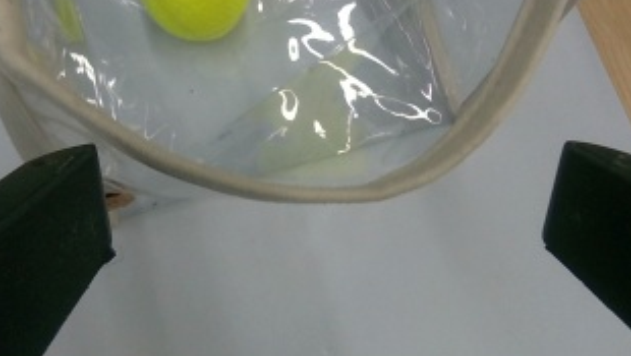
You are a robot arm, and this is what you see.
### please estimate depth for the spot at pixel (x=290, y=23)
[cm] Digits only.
30.4

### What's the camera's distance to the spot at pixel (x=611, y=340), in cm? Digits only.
29.9

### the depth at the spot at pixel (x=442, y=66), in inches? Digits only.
12.1

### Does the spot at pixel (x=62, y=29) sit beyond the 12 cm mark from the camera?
Yes

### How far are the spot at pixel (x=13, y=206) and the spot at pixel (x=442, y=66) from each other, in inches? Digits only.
11.4

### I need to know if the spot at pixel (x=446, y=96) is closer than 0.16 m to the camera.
No

